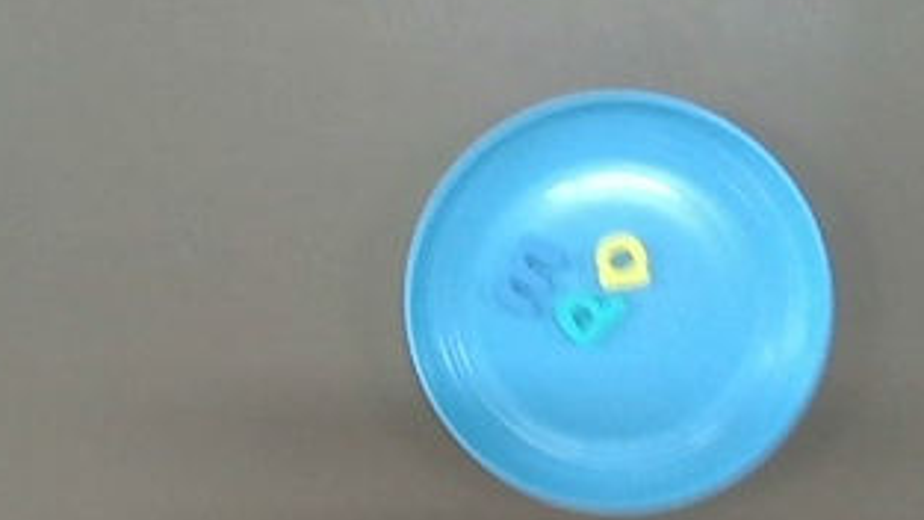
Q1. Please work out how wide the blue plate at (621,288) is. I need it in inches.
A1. 8 in

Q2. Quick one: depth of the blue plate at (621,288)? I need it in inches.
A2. 21 in

